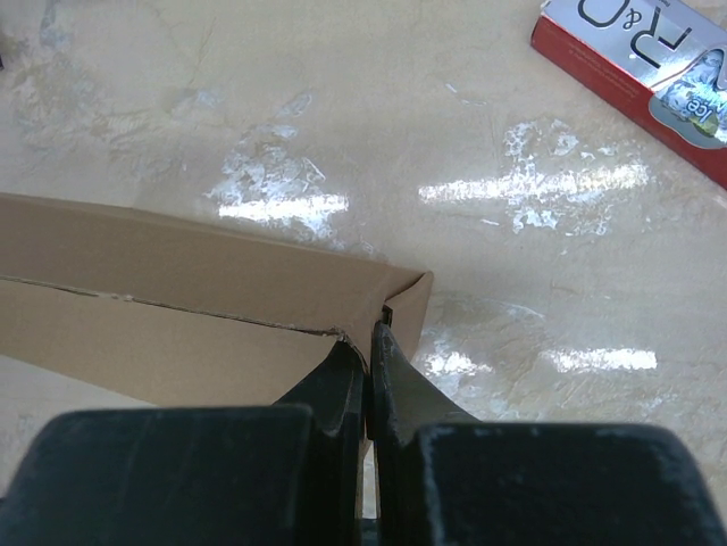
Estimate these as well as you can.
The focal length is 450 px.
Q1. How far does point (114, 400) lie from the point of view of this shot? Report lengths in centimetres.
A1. 39.6 cm

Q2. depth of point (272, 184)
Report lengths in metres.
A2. 0.349 m

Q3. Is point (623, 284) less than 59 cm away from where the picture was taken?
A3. yep

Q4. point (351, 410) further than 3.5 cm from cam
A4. yep

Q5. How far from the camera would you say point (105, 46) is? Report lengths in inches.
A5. 14.6 in

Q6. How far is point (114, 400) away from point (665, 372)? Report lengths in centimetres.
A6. 44.4 cm

